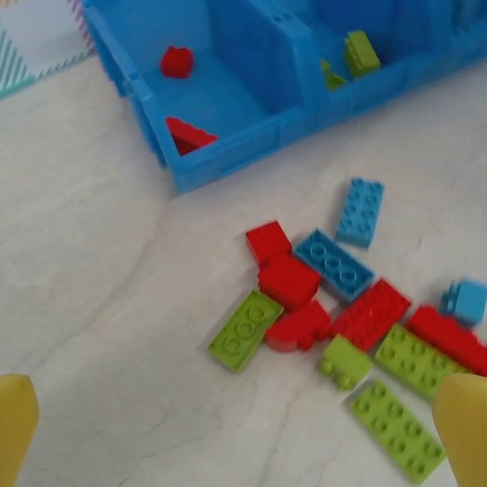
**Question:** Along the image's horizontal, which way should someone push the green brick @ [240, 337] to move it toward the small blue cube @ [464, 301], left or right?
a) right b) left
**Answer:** a) right

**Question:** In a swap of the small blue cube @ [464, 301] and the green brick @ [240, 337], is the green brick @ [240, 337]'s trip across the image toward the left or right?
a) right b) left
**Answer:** a) right

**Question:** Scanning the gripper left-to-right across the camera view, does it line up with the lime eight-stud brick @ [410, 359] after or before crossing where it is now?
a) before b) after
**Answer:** b) after

